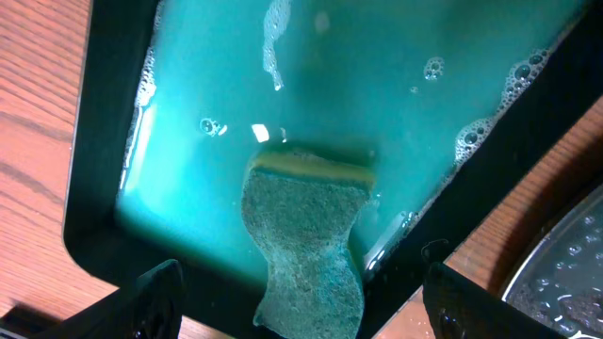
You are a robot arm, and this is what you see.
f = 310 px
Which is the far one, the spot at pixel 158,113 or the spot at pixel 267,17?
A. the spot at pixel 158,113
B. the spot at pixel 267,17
A
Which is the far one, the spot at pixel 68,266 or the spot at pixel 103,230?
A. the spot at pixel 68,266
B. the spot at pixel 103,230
A
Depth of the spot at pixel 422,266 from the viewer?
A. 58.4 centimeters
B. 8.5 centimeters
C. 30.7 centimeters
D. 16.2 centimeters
D
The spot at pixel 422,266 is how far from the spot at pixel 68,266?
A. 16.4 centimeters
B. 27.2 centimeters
B
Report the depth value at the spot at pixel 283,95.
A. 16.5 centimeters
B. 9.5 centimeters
A
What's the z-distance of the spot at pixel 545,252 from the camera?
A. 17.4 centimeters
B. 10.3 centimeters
A
